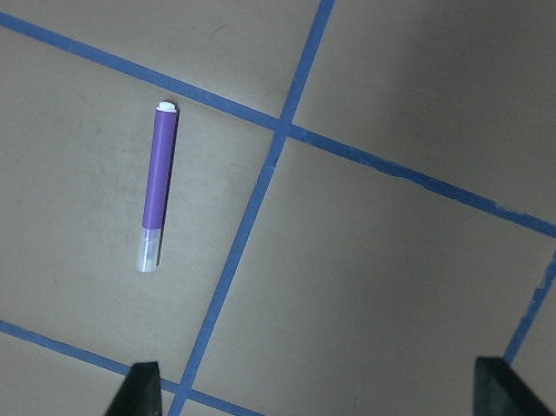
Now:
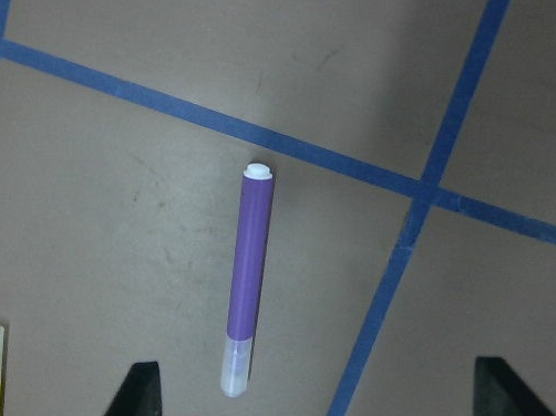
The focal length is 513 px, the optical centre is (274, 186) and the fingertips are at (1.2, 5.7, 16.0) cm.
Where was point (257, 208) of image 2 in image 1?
[165, 132]
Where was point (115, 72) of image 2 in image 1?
[69, 34]
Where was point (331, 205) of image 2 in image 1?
[218, 134]
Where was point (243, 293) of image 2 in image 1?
[154, 194]
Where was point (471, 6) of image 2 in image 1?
out of view
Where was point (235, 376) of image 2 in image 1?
[146, 258]
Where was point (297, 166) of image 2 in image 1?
[194, 106]
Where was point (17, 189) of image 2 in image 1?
out of view
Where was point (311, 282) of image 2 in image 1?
[204, 191]
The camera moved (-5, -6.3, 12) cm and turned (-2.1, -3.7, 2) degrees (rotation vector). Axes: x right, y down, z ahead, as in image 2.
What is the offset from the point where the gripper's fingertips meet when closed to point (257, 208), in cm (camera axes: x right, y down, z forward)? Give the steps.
In image 1: (165, 132)
Lens distortion: small
Without the rotation = (165, 132) rotated by (2.1, 3.7, -2) degrees = (197, 117)
Disparity in y = 117 - 208 = -91 px
Pixels from centre = 117 - 186 = -69 px
Depth = (focal length * move down - pixels from centre * move ahead) / disparity = (513 * (-6.3) - (-69) * 12) / (-91) = (-3231.9 - (-828)) / (-91) = -2403.9 / (-91) = 26.4 cm
Right of the camera = (x - centre x) * depth / focal length = (257 - 274) * 26.4 / 513 = -0.9 cm
Down from the camera = (y - centre y) * depth / focal length = (208 - 186) * 26.4 / 513 = 1.1 cm
Offset = (right, down, depth) - fingertips = (-0.9, 1.1, 26.4) - (1.2, 5.7, 16.0) = (-2.1, -4.6, 10.4) cm
Between the fingers? no
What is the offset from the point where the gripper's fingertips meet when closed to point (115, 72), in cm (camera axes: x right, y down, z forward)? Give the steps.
In image 1: (69, 34)
Lens distortion: small
Without the rotation = (69, 34) rotated by (2.1, 3.7, -2) degrees = (99, 24)
Disparity in y = 24 - 72 = -48 px
Pixels from centre = 24 - 186 = -162 px
Depth = (focal length * move down - pixels from centre * move ahead) / disparity = (513 * (-6.3) - (-162) * 12) / (-48) = (-3231.9 - (-1944)) / (-48) = -1287.9 / (-48) = 26.8 cm
Right of the camera = (x - centre x) * depth / focal length = (115 - 274) * 26.8 / 513 = -8.3 cm
Down from the camera = (y - centre y) * depth / focal length = (72 - 186) * 26.8 / 513 = -6.0 cm
Offset = (right, down, depth) - fingertips = (-8.3, -6.0, 26.8) - (1.2, 5.7, 16.0) = (-9.5, -11.7, 10.8) cm
Between the fingers? no
